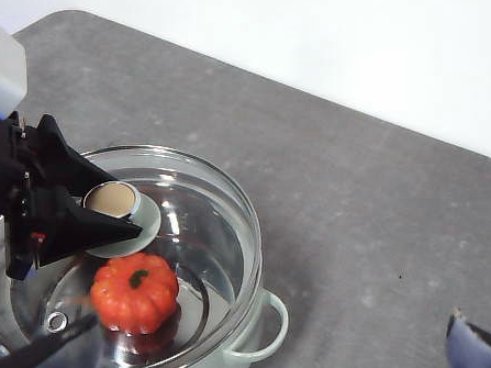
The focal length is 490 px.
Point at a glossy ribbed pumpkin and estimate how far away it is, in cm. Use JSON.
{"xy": [135, 292], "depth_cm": 45.6}
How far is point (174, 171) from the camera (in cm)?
51.0
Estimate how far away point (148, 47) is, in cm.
90.6
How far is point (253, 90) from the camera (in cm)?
84.3
